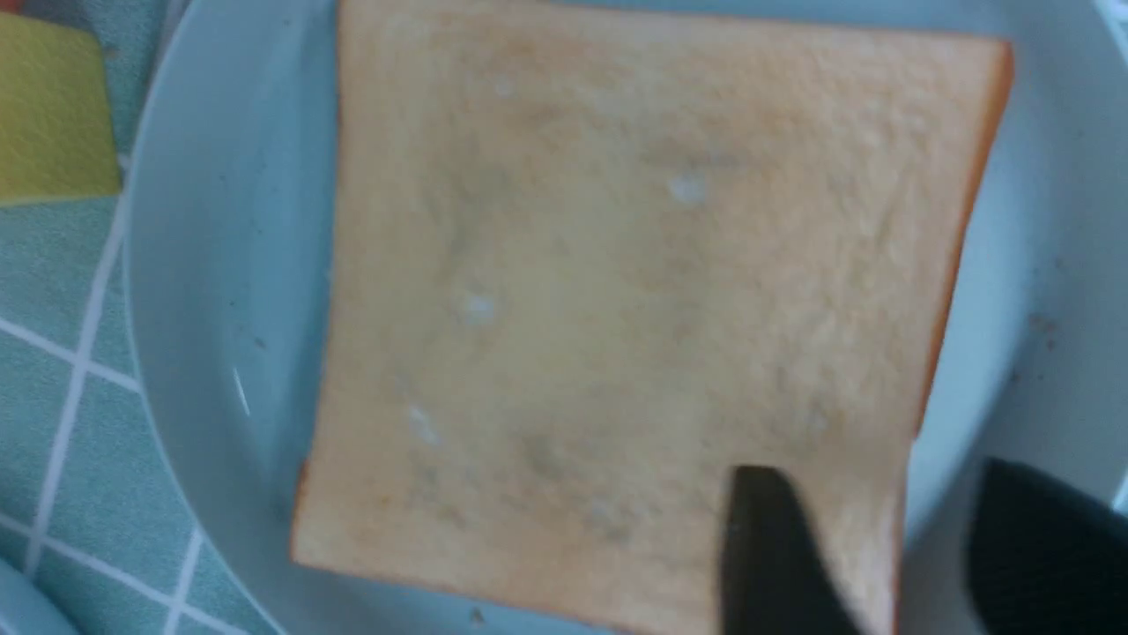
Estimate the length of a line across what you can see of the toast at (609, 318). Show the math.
Physical size ≈ 11.1 cm
Opposite edges: (332, 293), (939, 348)
Apparent size = √((939 − 332)² + (348 − 293)²) = 609 px
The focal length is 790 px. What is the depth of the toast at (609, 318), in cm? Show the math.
Depth = focal length × physical size / apparent size = 790 × 11.1 / 609 = 14.4 cm
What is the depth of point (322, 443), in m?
0.16
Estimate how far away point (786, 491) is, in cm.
10.3
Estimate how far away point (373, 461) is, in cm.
15.7
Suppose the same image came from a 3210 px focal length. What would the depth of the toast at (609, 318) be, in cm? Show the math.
Depth = focal length × physical size / apparent size = 3210 × 11.1 / 609 = 58.5 cm
